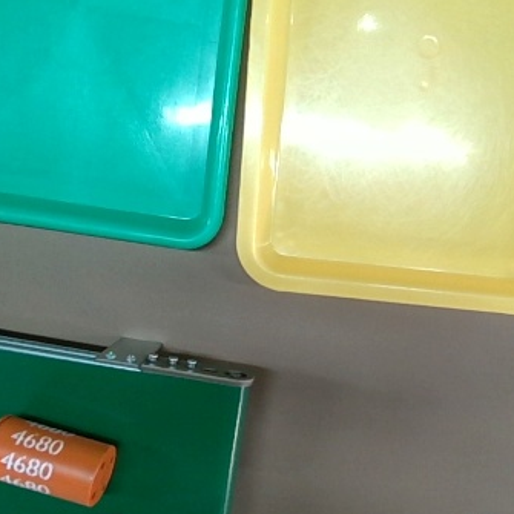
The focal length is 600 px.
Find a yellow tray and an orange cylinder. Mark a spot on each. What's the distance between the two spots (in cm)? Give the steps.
Yellow tray: at (428, 82), depth: about 45.8 cm
Orange cylinder: at (48, 461), depth: about 41.9 cm
Gap across the image: about 39.6 cm
Depth gap = 45.8 - 41.9 = 3.9 cm
Total distance = sqrt(gap across the image^2 + depth gap^2) = sqrt(39.6^2 + 3.9^2) = 39.8 cm
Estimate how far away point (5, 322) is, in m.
0.493
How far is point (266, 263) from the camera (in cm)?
46.4
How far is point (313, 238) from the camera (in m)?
0.482
